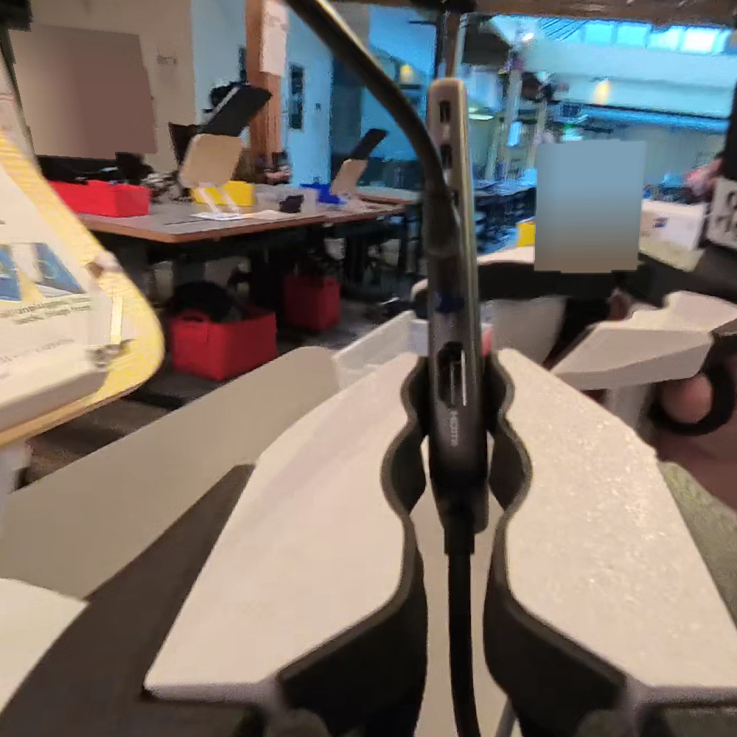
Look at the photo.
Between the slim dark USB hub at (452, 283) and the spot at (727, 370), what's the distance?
about 15.3 cm
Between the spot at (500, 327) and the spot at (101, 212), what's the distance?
about 253.1 cm
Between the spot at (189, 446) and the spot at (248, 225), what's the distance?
about 213.2 cm
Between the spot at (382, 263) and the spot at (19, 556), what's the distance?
about 467.2 cm
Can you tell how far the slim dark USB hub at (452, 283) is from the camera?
about 11.6 cm
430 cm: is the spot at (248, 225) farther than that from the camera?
no
